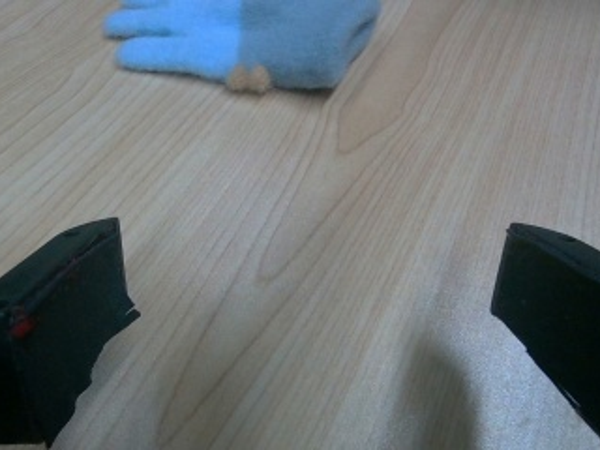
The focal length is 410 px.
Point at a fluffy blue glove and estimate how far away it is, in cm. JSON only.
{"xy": [255, 44], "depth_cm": 16.9}
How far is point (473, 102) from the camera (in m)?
0.162
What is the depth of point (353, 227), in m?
0.131
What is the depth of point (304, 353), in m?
0.109
